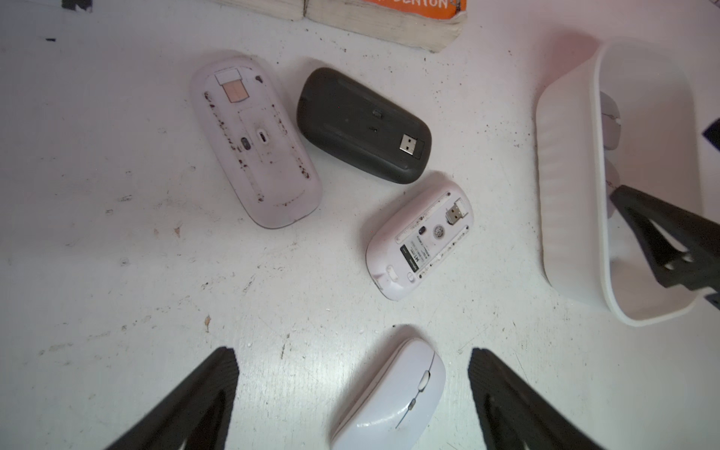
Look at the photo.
Compute the lateral displacement of the white mouse near (x=386, y=420) from the center of the fingertips. (in centimeters)
1.9cm to the right.

Determine the axial distance between the fingertips and the white mouse near (x=386, y=420). (in centimeters)
4.3cm.

In the hand cam, gripper up or down to aim squarely at the white mouse near (x=386, y=420)?
Down.

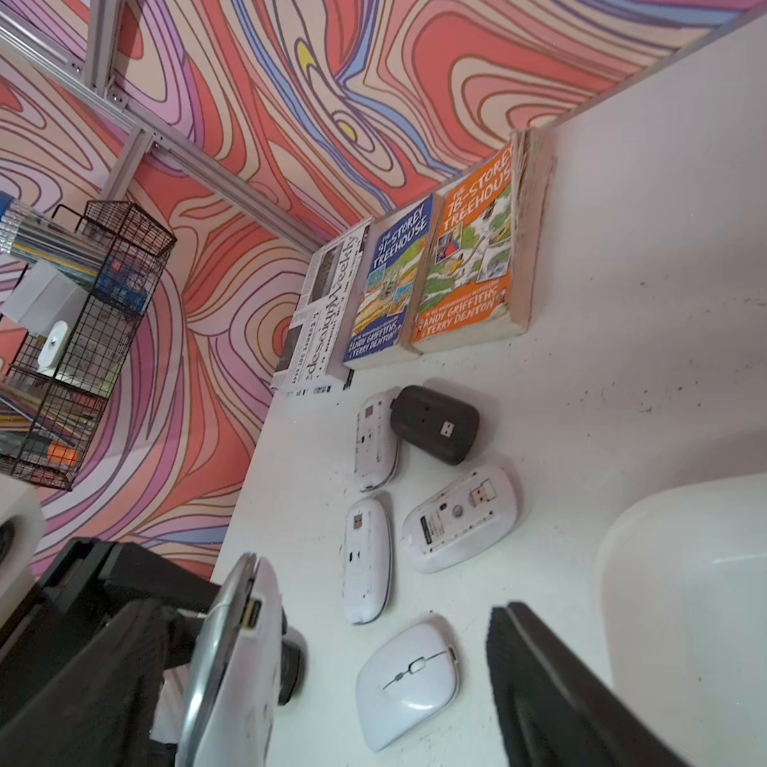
Compute the lateral displacement of the white mouse near (x=408, y=675) from the center of the fingertips. (in centimeters)
5.6cm to the right.

Determine the axial distance between the fingertips and the white mouse near (x=408, y=675). (in centimeters)
14.3cm.

In the hand cam, gripper up or down to aim squarely at the white mouse near (x=408, y=675)?
Down.

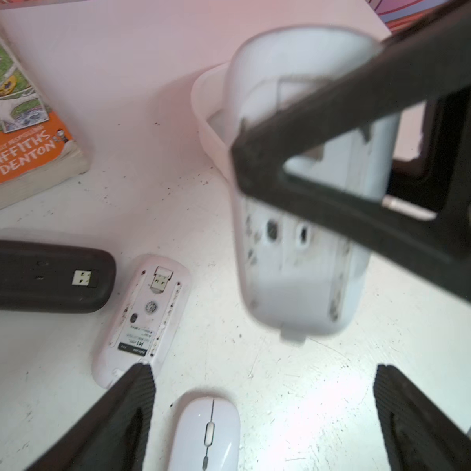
Compute the lateral displacement of the white mouse near (x=207, y=434) from the center of the fingertips. (in centimeters)
5.5cm to the left.

Determine the axial distance between the fingertips and the white mouse near (x=207, y=434). (in centimeters)
6.4cm.

In the hand cam, gripper up or down to aim squarely at the white mouse near (x=207, y=434)?
Down.

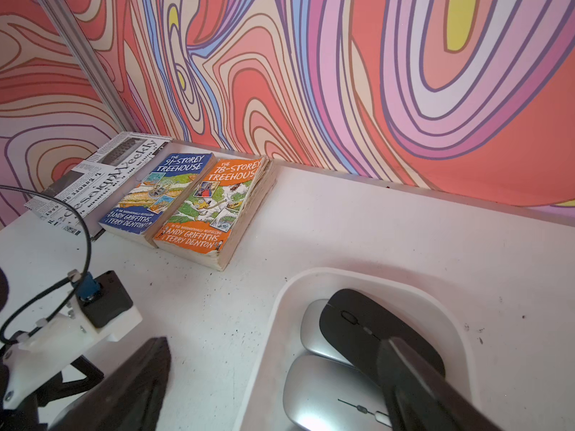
Compute the lateral displacement of the silver mouse near (x=332, y=398) from the center of the fingertips. (in centimeters)
4.7cm to the right.

Determine the axial distance between the fingertips and the black mouse near (x=356, y=322). (in centimeters)
9.9cm.

In the hand cam, gripper up or down to aim squarely at the silver mouse near (x=332, y=398)?
Down.

